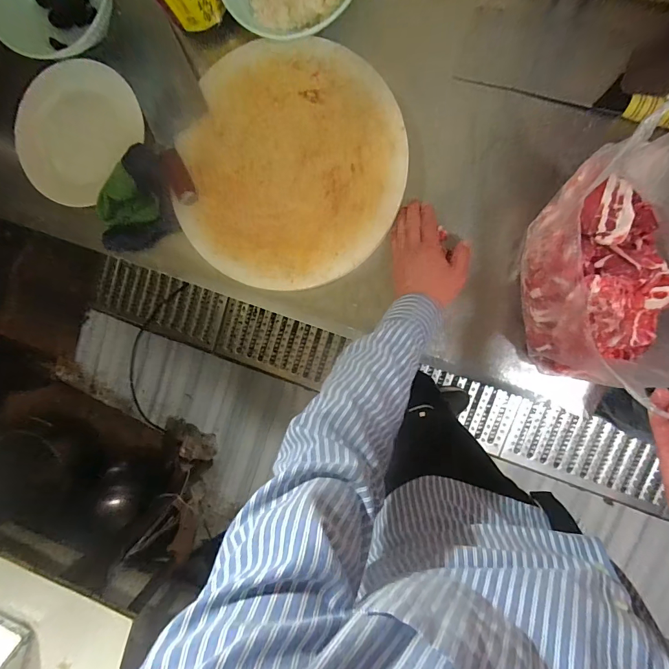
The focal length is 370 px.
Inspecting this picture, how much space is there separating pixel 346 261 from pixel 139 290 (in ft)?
4.00

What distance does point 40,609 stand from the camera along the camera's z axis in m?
0.81

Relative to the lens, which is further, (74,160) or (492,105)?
(74,160)

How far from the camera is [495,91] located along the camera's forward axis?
0.57 meters

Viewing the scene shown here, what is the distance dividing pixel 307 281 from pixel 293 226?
9.4cm

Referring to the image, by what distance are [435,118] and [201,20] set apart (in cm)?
39.6

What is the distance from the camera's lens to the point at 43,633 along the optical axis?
0.81 m

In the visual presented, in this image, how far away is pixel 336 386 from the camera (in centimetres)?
42.0

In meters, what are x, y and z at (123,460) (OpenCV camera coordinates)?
(-0.869, 0.518, 1.543)

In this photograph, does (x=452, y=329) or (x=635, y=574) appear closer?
(x=452, y=329)

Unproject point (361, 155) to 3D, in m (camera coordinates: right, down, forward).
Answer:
(0.041, -0.276, 0.579)

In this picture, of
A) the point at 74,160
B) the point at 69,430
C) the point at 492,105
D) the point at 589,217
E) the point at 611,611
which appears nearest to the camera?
the point at 611,611

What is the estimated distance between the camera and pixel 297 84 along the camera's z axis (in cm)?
58.7

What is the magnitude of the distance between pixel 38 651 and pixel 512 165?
133.2 centimetres

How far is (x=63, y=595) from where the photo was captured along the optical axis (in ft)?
2.79

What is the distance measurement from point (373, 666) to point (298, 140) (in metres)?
0.63

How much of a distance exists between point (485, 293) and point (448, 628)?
0.48 m

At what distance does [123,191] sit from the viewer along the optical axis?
632 mm

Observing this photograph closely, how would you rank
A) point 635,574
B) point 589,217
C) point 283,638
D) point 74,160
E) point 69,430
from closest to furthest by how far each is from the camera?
point 283,638 → point 589,217 → point 74,160 → point 635,574 → point 69,430

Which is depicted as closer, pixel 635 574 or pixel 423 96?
pixel 423 96

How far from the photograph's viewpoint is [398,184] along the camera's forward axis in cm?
57.4

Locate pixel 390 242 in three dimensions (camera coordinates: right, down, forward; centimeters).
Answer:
(9.0, -14.8, 60.0)

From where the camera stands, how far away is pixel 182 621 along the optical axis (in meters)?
0.22
